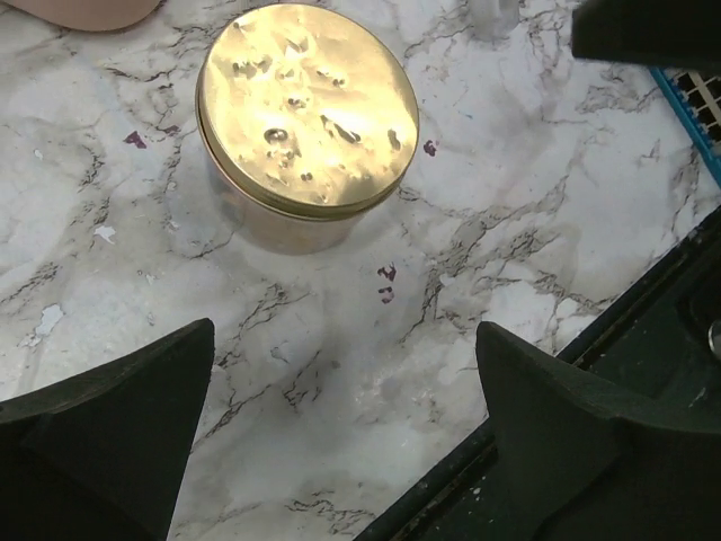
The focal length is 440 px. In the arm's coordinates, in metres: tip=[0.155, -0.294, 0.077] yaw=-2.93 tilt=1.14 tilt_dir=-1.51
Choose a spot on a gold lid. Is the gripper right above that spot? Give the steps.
Gold lid: at (309, 107)
Where the gripper would land: (306, 347)
Error right in the image ≈ -0.015 m
Error up in the image ≈ 0.081 m
Image right, in the arm's axes = (cos(yaw), sin(yaw)) = (cos(-2.93), sin(-2.93)) = (-0.978, -0.210)
Image up, in the arm's axes = (-sin(yaw), cos(yaw)) = (0.210, -0.978)
Move = error right * image right + error up * image up = -0.015 * (-0.978, -0.210) + 0.081 * (0.210, -0.978) = (0.032, -0.076) m
New position = tip + move = (0.155, -0.294) + (0.032, -0.076) = (0.187, -0.370) m
Length of the move = sqrt(0.032^2 + (-0.076)^2) = 0.082 m
Lined up (within 0.02 m)? 0.082 >= 0.02, so no
